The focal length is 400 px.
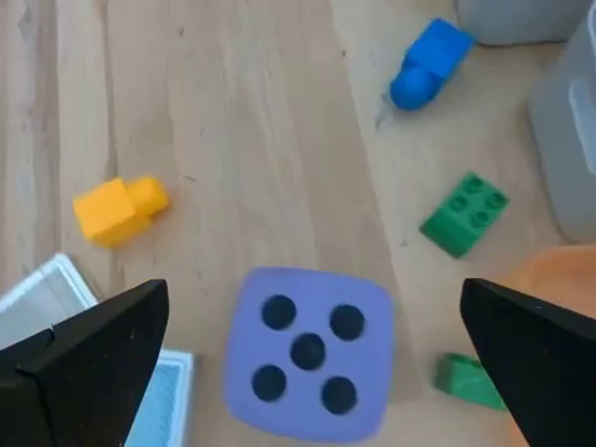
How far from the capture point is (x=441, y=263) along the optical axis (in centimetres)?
27.4

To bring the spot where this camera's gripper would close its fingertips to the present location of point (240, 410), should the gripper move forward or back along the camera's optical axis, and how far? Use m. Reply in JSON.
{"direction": "forward", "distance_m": 0.073}

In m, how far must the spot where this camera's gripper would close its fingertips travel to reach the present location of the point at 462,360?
0.165

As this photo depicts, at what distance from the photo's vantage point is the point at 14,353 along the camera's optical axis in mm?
62

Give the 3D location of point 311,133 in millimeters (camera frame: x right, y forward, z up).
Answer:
(9, 301, 67)

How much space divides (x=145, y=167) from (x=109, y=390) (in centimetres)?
25.1

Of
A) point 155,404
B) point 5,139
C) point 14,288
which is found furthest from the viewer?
point 5,139

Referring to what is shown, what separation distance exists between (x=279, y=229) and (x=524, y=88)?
0.207m

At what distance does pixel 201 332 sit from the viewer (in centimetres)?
26.8

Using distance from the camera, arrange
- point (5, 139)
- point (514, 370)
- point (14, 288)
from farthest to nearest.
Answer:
point (5, 139) > point (14, 288) > point (514, 370)

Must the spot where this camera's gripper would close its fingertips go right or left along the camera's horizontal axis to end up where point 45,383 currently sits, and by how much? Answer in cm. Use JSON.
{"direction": "left", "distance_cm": 4.2}

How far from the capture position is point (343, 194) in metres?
0.288

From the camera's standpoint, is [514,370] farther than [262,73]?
No

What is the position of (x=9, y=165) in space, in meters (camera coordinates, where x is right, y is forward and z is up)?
(-0.231, 0.305, 0.046)

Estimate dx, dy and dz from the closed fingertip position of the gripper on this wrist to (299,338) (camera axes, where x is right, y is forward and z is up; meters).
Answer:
(-0.003, 0.081, -0.035)

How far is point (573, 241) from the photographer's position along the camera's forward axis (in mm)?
268

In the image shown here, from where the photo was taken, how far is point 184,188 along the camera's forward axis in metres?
0.294

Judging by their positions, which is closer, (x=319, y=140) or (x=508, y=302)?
(x=508, y=302)

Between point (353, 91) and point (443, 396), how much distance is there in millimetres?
221

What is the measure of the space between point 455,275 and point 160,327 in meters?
0.222

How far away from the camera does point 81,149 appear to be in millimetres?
306

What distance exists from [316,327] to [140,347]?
11.5 cm

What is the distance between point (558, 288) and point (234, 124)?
0.820ft

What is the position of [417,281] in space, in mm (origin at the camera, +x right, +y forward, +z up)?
(79, 272, -39)

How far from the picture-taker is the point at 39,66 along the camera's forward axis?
1.072 feet

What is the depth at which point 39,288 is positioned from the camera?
261mm

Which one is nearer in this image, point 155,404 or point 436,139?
point 155,404
